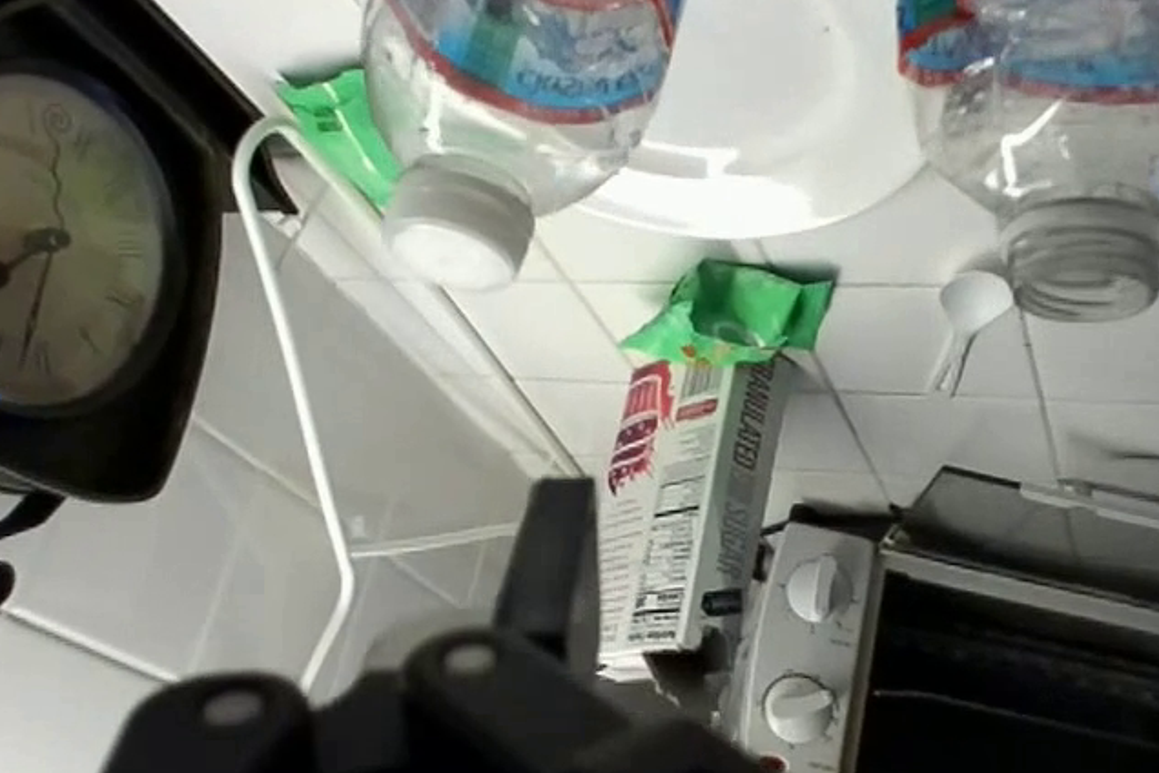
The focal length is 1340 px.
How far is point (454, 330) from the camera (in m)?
0.768
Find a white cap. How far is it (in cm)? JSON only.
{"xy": [454, 216], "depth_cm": 25.4}
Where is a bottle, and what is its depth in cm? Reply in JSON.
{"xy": [520, 20], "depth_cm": 26.1}
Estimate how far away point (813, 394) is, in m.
0.743
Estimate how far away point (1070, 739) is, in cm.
87.6
